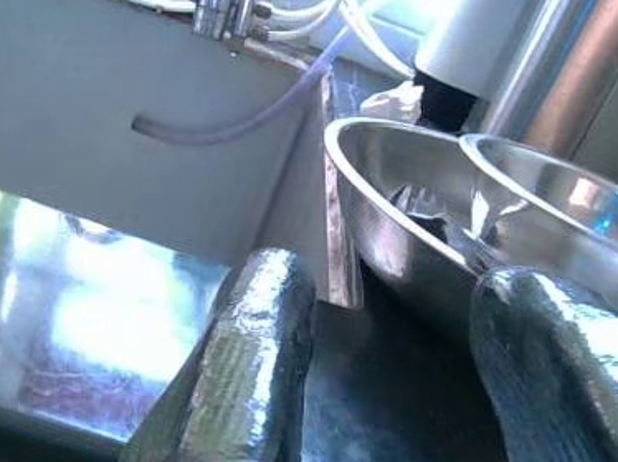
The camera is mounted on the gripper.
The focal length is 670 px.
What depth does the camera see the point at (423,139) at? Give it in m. 0.298 metres
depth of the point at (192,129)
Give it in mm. 600 millimetres
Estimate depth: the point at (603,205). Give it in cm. 31.0 centimetres
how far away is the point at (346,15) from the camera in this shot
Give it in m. 0.533 metres
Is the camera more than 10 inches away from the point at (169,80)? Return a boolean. true
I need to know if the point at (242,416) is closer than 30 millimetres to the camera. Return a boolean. false
